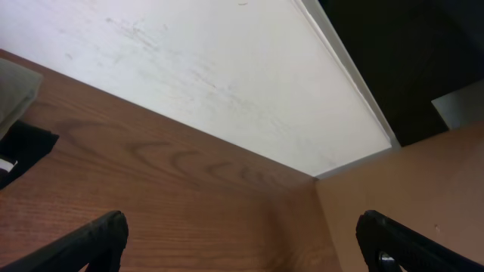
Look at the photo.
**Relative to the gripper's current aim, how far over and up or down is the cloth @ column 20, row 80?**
Left by 0.198 metres / up by 0.022 metres.

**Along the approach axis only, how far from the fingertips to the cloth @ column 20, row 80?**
About 0.144 metres.

